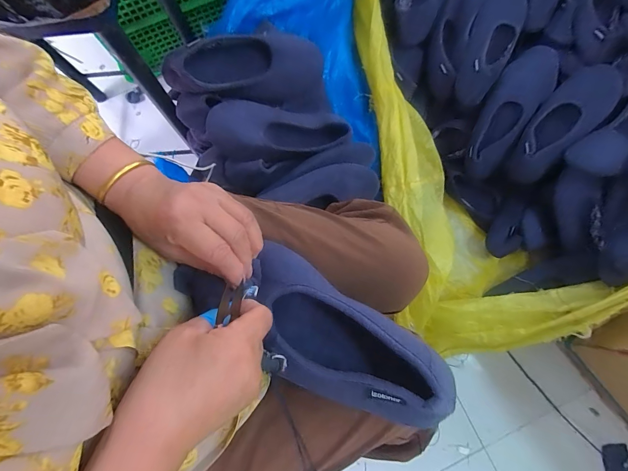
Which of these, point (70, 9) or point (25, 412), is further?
point (70, 9)

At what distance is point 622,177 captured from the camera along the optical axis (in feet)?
2.025

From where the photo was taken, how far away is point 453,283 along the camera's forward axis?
78.8 cm

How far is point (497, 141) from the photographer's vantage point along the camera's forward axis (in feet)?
2.403

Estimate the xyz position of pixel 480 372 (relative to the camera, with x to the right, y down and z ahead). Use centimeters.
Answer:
(40.0, 33.1, 77.6)

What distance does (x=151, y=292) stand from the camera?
0.920ft

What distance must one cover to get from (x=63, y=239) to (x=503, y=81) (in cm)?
82.3

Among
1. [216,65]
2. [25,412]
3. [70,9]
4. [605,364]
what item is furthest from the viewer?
[605,364]

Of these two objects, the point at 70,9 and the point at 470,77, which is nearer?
the point at 70,9

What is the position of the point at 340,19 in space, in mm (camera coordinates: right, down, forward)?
(60, -492, 735)

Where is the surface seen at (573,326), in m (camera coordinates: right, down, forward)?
(0.495, 0.173, 0.614)

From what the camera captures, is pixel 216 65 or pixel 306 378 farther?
pixel 216 65

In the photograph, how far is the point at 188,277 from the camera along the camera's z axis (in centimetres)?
30.8

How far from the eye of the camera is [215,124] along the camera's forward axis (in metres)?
0.526

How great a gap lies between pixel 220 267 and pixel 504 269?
0.761 metres

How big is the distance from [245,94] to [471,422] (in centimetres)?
84.8

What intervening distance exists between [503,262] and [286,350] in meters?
0.711

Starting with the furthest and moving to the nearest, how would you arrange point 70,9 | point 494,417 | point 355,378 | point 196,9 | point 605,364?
point 196,9 > point 494,417 > point 605,364 > point 70,9 > point 355,378

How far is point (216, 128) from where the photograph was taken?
0.525 metres

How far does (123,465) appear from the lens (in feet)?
0.612

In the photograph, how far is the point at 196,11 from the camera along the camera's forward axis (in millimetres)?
827

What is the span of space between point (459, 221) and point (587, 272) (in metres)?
0.277

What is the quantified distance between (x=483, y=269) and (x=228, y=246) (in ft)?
2.445
